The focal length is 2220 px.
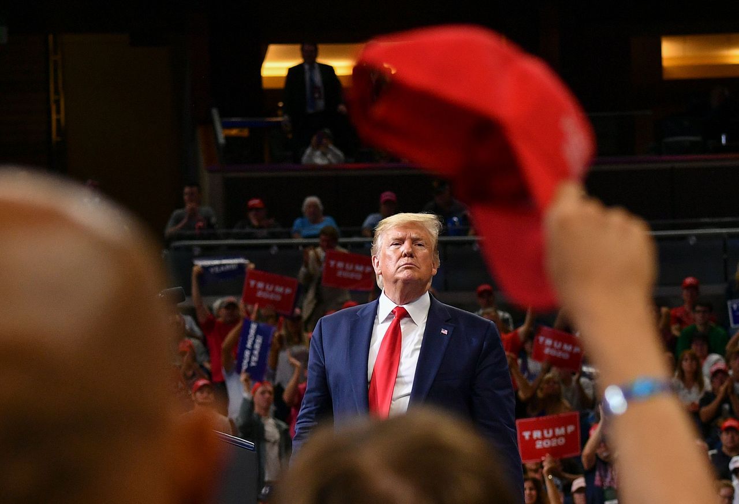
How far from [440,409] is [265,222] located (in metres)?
20.5

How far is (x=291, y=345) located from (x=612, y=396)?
14740 millimetres

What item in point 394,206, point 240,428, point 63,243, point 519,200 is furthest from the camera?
point 394,206

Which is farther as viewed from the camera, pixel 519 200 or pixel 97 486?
pixel 519 200

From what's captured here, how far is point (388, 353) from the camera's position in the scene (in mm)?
7070

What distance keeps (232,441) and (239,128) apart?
21.1m

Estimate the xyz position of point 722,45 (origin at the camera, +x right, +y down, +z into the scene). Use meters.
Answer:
(6.20, -3.63, 38.91)

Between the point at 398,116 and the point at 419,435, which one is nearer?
the point at 419,435

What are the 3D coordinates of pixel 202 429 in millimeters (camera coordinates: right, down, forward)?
(-107, 115, 1429)

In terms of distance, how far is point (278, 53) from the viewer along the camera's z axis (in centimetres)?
3619

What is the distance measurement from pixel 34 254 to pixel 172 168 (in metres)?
35.4

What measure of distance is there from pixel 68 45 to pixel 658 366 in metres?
34.8

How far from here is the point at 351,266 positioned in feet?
58.6

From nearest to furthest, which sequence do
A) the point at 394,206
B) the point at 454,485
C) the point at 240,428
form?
1. the point at 454,485
2. the point at 240,428
3. the point at 394,206

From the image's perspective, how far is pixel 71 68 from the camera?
1421 inches

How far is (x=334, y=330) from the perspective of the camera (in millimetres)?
7316

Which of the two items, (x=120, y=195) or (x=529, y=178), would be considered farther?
(x=120, y=195)

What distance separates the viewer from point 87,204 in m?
1.34

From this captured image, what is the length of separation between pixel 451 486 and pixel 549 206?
25 cm

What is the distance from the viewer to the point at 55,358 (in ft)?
3.98

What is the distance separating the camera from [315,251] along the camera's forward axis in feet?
61.2

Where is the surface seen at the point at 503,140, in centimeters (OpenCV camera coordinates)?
(11, -9, 184)

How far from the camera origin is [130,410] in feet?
4.20
